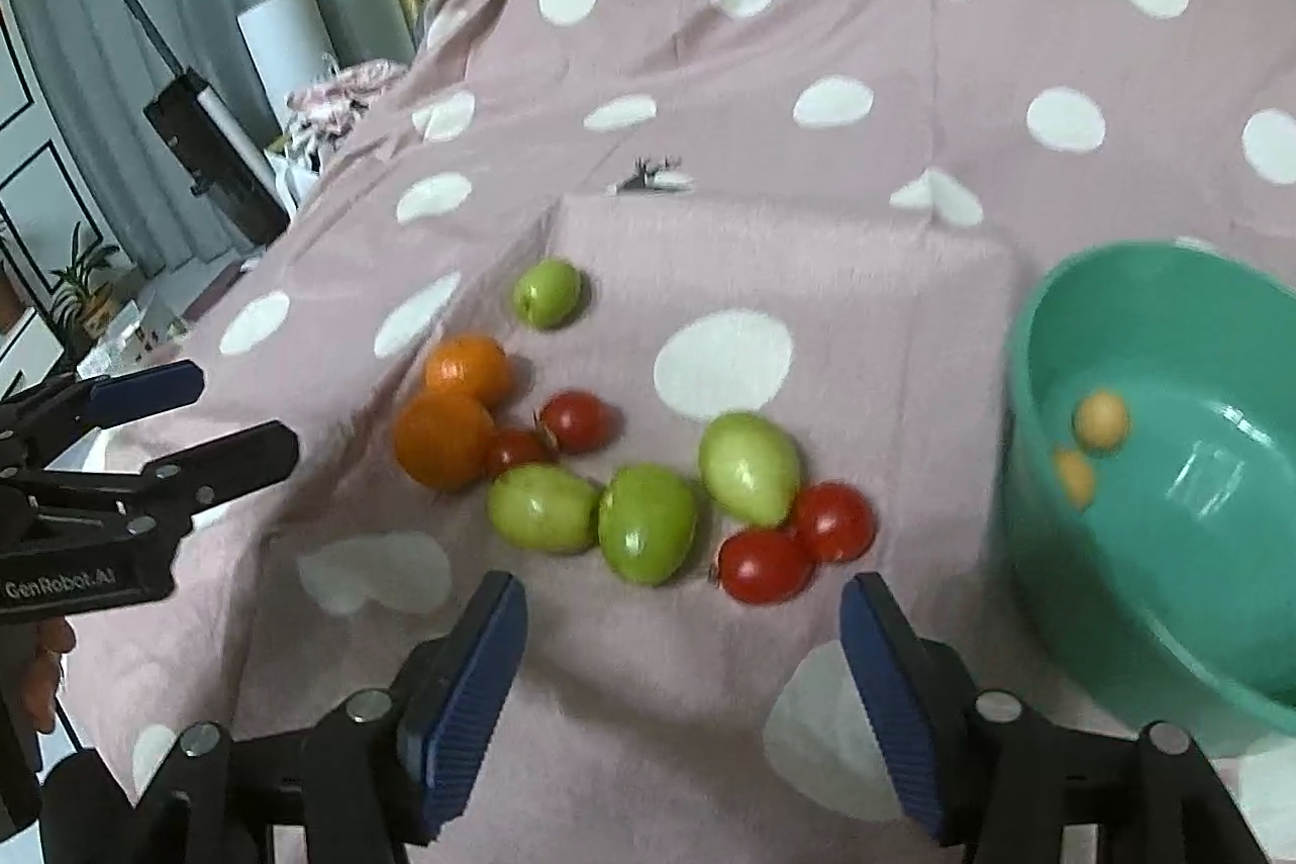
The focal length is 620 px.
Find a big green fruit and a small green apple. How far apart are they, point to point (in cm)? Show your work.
Big green fruit: pixel (644, 512), depth: about 21.1 cm
Small green apple: pixel (549, 293), depth: about 32.3 cm
Offset across the image: about 11.8 cm
Depth offset = 32.3 - 21.1 = 11.2 cm
Total distance = sqrt(offset across the image^2 + depth offset^2) = sqrt(11.8^2 + 11.2^2) = 16.3 cm
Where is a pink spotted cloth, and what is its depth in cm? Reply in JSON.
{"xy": [813, 147], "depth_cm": 43.4}
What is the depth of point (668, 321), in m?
0.326
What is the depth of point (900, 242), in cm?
30.0
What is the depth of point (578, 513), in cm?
22.4
